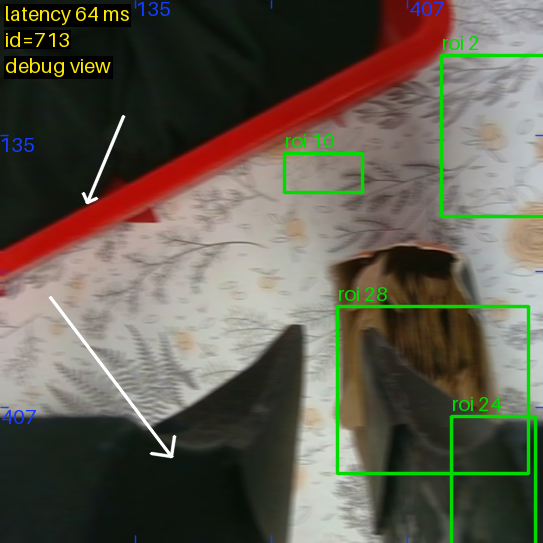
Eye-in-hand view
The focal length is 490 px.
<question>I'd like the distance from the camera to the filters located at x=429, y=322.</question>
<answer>That's 20.3 cm.</answer>
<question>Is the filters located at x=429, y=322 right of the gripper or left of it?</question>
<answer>My answer: right.</answer>
